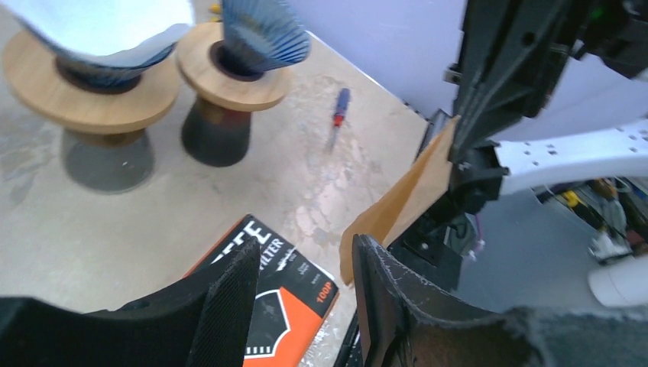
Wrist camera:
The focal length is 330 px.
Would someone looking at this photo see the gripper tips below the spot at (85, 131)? Yes
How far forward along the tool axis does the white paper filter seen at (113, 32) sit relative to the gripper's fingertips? 12.1cm
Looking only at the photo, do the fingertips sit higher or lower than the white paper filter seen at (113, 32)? Lower
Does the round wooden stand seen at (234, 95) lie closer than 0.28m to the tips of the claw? Yes
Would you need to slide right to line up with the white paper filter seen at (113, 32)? No
